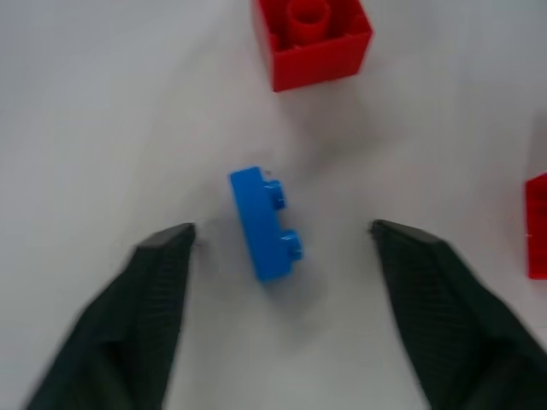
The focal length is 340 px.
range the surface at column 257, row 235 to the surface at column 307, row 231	2cm
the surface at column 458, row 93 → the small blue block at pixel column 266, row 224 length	8cm
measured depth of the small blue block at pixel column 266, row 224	9cm
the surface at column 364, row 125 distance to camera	11cm
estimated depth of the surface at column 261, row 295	10cm
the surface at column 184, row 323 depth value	9cm
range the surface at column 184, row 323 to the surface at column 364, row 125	8cm
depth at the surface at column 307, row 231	10cm
